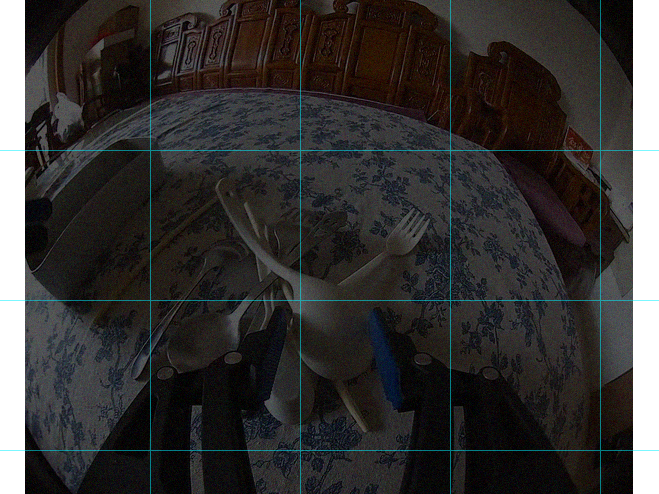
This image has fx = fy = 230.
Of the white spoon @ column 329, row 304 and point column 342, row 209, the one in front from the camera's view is the white spoon @ column 329, row 304.
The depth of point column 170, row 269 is 156 mm.
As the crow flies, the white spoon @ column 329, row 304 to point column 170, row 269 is 132 mm.
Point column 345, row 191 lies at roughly 239 mm from the camera.
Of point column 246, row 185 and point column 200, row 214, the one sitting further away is point column 246, row 185.
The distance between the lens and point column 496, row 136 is 526 mm.
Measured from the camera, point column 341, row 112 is 420 mm away.
